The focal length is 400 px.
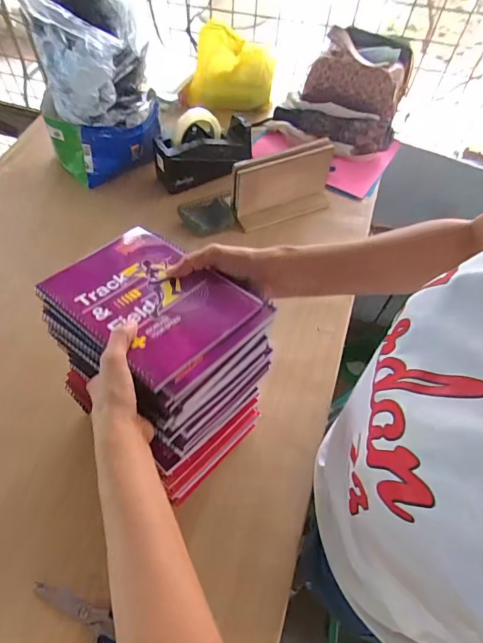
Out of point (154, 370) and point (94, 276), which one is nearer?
point (154, 370)

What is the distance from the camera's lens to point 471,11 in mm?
979

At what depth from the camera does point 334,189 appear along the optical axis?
0.94 metres

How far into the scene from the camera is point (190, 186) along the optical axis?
35.40 inches

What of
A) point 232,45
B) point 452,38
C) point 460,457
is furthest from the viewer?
point 452,38

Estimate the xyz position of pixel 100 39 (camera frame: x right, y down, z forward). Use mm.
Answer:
(-215, -422, 610)

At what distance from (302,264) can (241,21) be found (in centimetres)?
97.7

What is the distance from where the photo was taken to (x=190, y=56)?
1.25 metres

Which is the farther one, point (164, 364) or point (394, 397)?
point (164, 364)

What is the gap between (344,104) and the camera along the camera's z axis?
1027 mm

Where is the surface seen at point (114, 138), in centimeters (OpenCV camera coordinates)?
(-25.8, -36.4, 80.3)

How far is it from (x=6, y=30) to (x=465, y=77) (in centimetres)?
126.5

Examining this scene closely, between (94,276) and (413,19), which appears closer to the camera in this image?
(94,276)

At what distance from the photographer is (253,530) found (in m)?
0.52

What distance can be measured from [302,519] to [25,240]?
706 millimetres

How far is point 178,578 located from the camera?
24.8 cm

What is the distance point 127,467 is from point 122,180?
788mm

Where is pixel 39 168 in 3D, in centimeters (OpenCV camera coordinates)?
(-46.2, -34.7, 89.2)

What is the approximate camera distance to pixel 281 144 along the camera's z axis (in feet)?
3.48

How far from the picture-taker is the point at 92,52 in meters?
0.62

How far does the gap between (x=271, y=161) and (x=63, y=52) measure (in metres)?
0.39

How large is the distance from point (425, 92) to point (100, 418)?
3.759 ft

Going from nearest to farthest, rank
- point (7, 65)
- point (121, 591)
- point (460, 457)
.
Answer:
1. point (460, 457)
2. point (121, 591)
3. point (7, 65)
